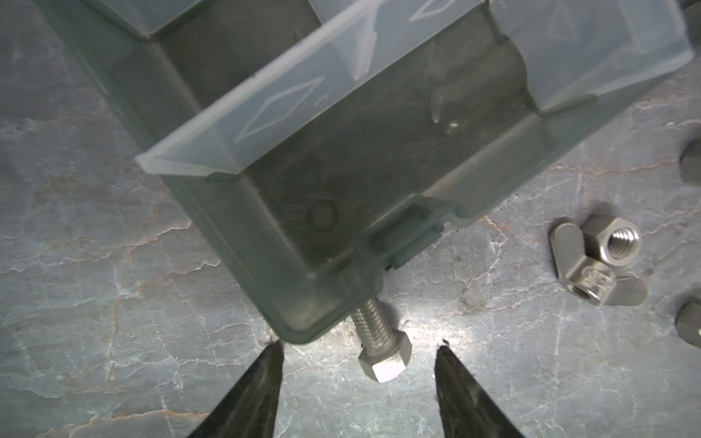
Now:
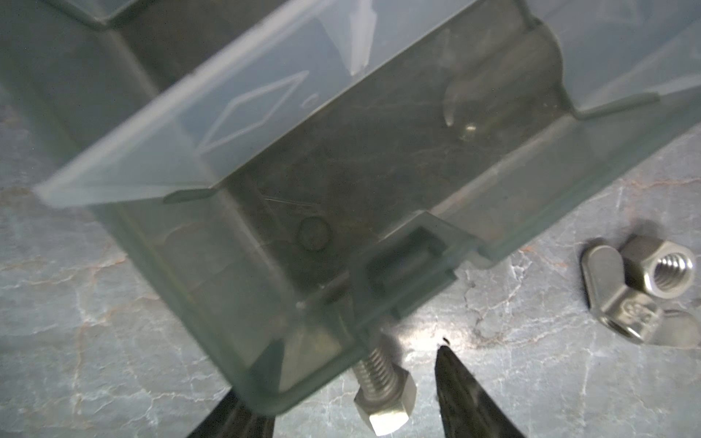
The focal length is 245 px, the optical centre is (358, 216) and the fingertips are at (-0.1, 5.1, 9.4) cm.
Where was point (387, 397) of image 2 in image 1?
[387, 351]
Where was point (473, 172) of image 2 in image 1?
[456, 161]
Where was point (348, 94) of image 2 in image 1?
[351, 96]
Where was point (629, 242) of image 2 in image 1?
[588, 220]
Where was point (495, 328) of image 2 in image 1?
[479, 297]
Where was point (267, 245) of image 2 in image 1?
[282, 225]
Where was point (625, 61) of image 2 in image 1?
[572, 70]
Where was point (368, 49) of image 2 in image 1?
[369, 60]
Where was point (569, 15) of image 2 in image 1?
[530, 33]
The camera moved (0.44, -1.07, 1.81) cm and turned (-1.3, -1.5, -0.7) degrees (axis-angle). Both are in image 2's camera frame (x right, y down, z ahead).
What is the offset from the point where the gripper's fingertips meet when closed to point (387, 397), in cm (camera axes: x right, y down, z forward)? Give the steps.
Same point in image 1: (387, 351)
Lens distortion: small
With the camera's turn undone = (387, 351) rotated by (1.3, 1.5, 0.7) degrees = (392, 345)
Shift in y = 345 - 397 = -52 px
Pixels from centre = 345 - 216 = 129 px
Depth = (focal length × move down - pixels from centre × move ahead) / shift = (245 × (-1.07) - 129 × 1.81) / (-52) = (-262.15 - 233.49) / (-52) = -495.64 / (-52) = 9.5 cm
Right of the camera ≈ 1.1 cm
Down from the camera ≈ 6.6 cm
Offset = (right, down, depth) - fingertips = (1.1, 6.6, 9.5) - (-0.1, 5.1, 9.4) = (1.2, 1.5, 0.1) cm
Between the fingers? maybe
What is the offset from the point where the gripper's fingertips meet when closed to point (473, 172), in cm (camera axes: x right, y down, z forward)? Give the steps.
Same point in image 1: (456, 161)
Lens distortion: small, but non-square pixels can throw off triangulation
Estimated depth ≈ 10.7 cm
Right of the camera = (x - centre x) × depth / focal length = (473 - 358) × 10.7 / 245 = 5.0 cm
Down from the camera = (y - centre y) × depth / focal length = (172 - 216) × 10.7 / 245 = -1.9 cm
Offset = (right, down, depth) - fingertips = (5.0, -1.9, 10.7) - (-0.1, 5.1, 9.4) = (5.1, -7.0, 1.3) cm
Between the fingers? no
